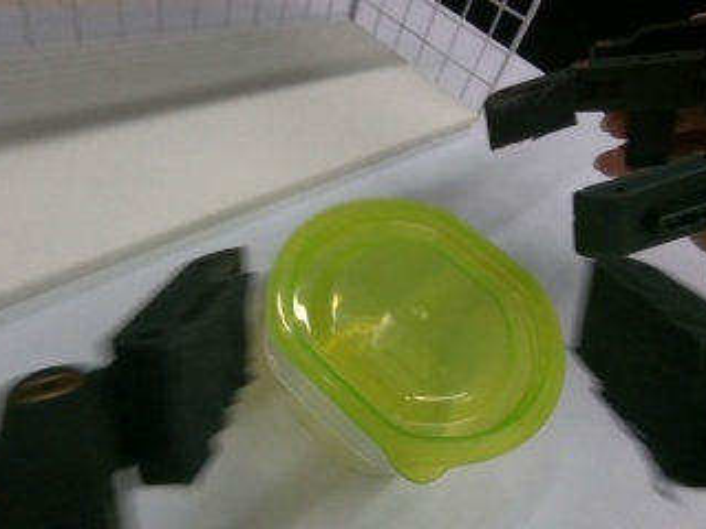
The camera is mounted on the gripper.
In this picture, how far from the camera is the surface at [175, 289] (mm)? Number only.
81

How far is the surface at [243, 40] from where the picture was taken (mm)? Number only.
345

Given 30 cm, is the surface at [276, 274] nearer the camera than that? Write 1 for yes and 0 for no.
1

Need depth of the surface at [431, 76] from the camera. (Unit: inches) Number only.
16.6

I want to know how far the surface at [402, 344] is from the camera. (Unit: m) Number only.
0.164

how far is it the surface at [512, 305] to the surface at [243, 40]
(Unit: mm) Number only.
279

